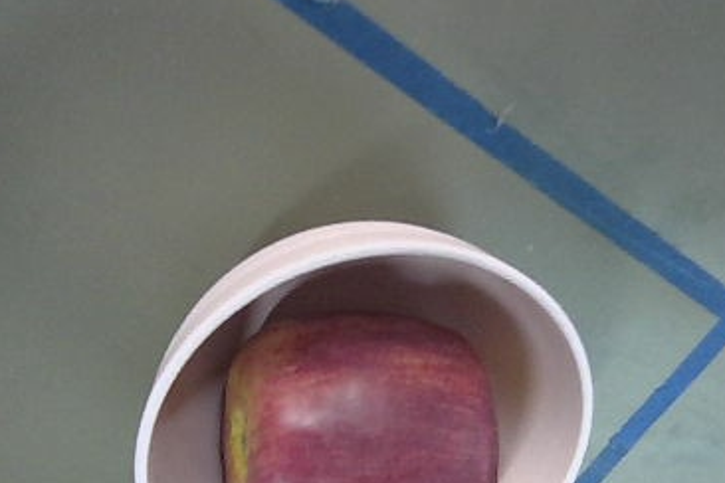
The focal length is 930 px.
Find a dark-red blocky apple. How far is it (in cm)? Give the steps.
Position in the image: (359, 432)
Edges: (225, 461), (496, 440)
Size in the image = √((496 - 225)² + (461 - 440)²) = 272 px
Real size ≈ 6.8 cm
Depth = focal length × real size / size in the image = 930 × 6.8 / 272 = 23.2 cm
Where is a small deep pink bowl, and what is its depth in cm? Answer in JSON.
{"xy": [531, 404], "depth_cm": 26.4}
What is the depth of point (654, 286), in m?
0.301
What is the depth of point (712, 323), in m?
0.315
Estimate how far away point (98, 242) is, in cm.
24.5
